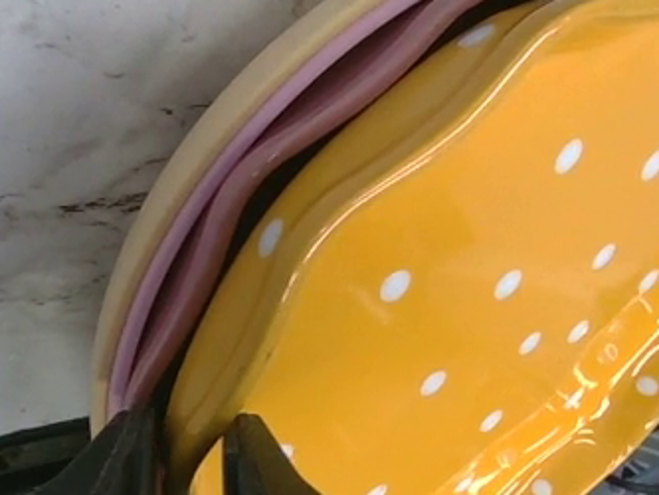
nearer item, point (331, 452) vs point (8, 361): point (8, 361)
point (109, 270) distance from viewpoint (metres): 0.179
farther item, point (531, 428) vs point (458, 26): point (531, 428)
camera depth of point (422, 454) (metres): 0.230
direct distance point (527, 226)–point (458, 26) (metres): 0.068
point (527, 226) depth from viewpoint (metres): 0.200
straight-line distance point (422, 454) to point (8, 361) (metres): 0.122
